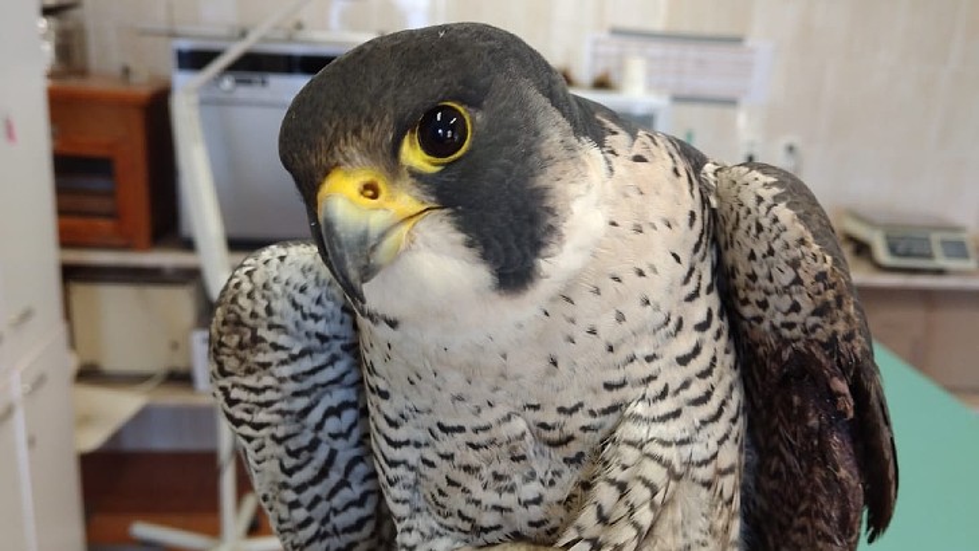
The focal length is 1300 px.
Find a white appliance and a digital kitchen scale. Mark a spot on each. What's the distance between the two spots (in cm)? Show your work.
White appliance: at (252, 130), depth ≈ 245.5 cm
Digital kitchen scale: at (911, 241), depth ≈ 283.7 cm
Offset across the image ≈ 137.9 cm
Depth offset = 283.7 - 245.5 = 38.2 cm
Total distance = √(offset across the image² + depth offset²) = √(137.9² + 38.2²) = 143.1 cm
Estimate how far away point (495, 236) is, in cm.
115.0
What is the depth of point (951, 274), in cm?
285.3
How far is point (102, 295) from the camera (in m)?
2.655
